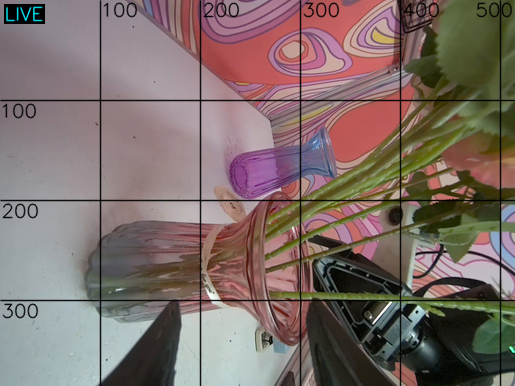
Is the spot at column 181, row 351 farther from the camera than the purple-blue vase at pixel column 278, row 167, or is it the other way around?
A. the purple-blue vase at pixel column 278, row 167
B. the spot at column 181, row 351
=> A. the purple-blue vase at pixel column 278, row 167
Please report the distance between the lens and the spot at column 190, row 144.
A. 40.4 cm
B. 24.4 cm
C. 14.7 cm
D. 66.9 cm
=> A. 40.4 cm
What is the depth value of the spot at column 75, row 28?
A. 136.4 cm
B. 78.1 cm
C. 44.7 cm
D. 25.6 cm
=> D. 25.6 cm
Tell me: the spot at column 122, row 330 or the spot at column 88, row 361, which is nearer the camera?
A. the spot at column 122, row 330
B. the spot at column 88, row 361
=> B. the spot at column 88, row 361
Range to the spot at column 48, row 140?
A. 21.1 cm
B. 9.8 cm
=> A. 21.1 cm
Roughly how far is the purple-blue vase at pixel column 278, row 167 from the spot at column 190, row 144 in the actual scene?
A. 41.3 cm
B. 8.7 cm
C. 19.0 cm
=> C. 19.0 cm
